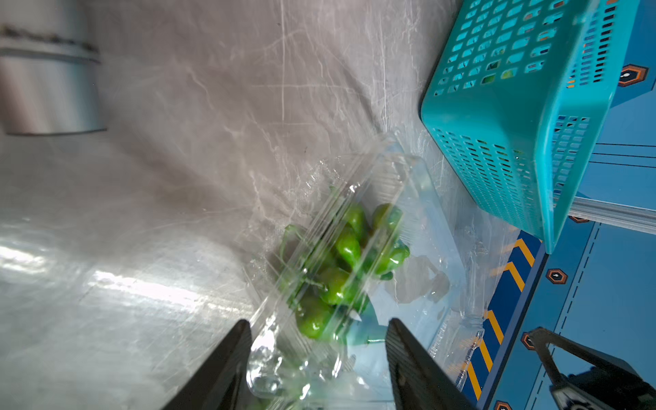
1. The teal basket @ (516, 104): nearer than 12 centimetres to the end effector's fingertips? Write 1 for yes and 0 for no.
0
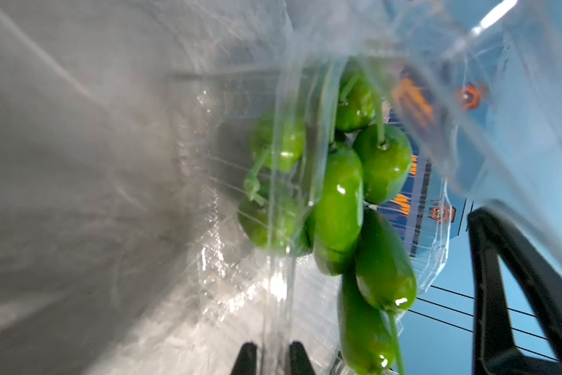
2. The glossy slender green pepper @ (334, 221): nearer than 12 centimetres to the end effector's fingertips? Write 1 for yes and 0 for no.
1
